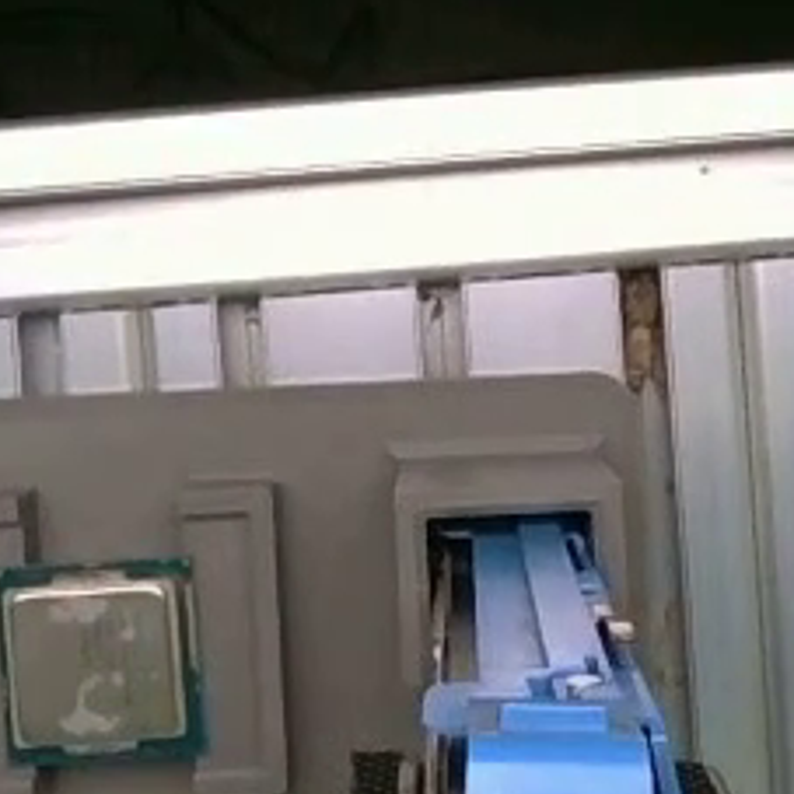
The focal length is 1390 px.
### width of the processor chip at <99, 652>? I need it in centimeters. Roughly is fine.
To grasp the processor chip at <99, 652>, the gripper must open about 3 centimeters.

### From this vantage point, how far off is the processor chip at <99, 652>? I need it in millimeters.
The processor chip at <99, 652> lies at roughly 255 millimeters from the camera.

